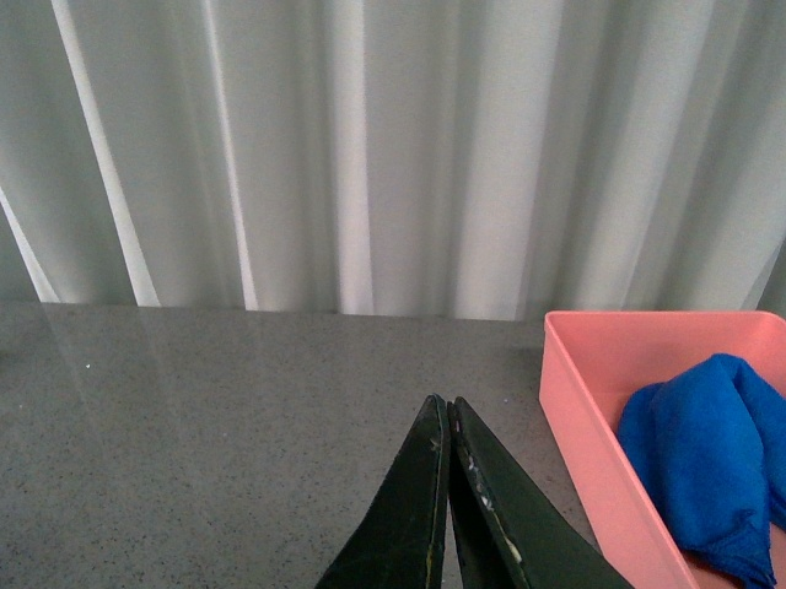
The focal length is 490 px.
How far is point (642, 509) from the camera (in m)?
0.30
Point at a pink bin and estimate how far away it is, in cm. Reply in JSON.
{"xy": [590, 423], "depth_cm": 38.6}
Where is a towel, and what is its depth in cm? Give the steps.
Position in the image: (706, 460)
Edges: (701, 363), (701, 560)
Apparent size = 560 - 363 = 197 px
Actual size: about 16.2 cm
Distance from the camera = focal length * actual size / apparent size = 490 * 16.2 / 197 = 40.3 cm
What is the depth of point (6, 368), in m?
0.58
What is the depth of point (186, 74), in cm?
58.7
